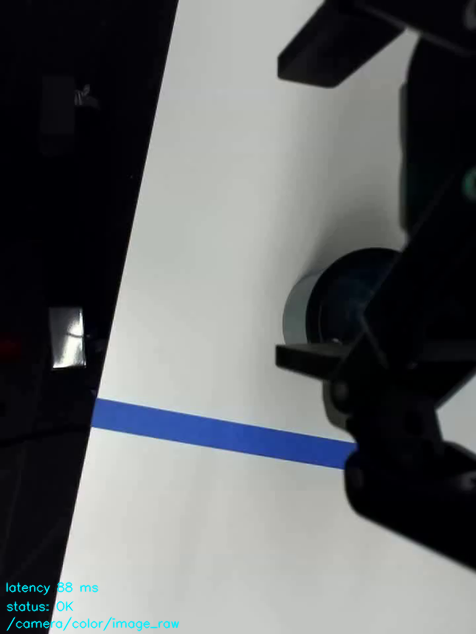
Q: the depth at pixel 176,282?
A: Depth: 0.402 meters.
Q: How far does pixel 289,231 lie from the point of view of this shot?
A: About 0.414 meters from the camera.
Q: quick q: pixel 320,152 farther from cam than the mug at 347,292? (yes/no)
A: Yes
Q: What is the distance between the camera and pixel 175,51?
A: 0.404 meters.
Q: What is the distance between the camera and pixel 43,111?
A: 1.251 meters, roughly.
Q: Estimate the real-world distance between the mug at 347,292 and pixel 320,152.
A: Around 0.155 meters.
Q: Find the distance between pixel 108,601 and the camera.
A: Roughly 0.394 meters.
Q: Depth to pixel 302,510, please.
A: Close to 0.415 meters.
